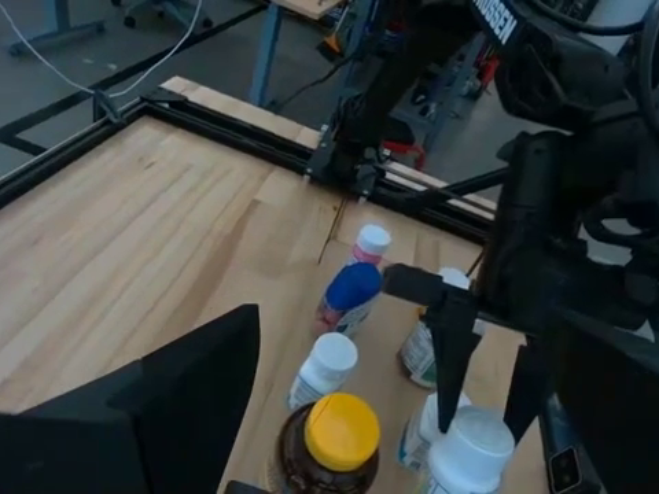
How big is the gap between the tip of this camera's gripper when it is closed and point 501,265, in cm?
18.9

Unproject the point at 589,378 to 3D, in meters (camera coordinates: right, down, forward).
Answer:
(0.051, 0.026, 0.083)

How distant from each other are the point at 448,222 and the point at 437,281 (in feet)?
1.90

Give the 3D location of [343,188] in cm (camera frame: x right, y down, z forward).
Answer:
(2.8, -10.5, 80.3)

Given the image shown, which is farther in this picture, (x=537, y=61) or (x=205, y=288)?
(x=205, y=288)

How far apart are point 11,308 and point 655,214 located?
1.853 ft

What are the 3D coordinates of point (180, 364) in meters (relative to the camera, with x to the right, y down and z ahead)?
(-0.024, 0.019, 0.074)

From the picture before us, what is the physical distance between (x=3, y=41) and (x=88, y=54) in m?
0.41

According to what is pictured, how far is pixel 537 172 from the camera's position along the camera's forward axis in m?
0.28

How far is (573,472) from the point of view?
1.524 ft

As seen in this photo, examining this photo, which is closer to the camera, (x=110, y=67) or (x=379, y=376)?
(x=379, y=376)

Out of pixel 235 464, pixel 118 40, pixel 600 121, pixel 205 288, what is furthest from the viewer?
pixel 118 40

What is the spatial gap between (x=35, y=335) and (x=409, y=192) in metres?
0.62

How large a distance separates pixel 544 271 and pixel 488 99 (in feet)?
14.43

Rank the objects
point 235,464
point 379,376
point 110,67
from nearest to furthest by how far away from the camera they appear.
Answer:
point 235,464
point 379,376
point 110,67

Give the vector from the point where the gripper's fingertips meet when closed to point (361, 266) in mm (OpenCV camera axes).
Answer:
(16, 1, 363)

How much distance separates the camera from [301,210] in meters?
0.75

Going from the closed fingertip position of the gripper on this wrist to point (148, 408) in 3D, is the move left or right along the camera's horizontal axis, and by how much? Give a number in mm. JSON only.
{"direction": "left", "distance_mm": 43}

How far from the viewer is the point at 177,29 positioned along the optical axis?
3.55 meters

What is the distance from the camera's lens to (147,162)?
2.380ft

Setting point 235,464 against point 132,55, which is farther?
point 132,55

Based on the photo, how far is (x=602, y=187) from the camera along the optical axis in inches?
9.40

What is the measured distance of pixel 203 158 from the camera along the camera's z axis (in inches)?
30.61

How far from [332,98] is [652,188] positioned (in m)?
3.29

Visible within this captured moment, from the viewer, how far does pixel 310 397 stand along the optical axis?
15.73 inches

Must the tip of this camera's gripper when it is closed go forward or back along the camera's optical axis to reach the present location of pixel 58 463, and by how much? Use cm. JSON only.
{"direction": "back", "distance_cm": 6.2}

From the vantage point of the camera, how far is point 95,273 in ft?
1.77
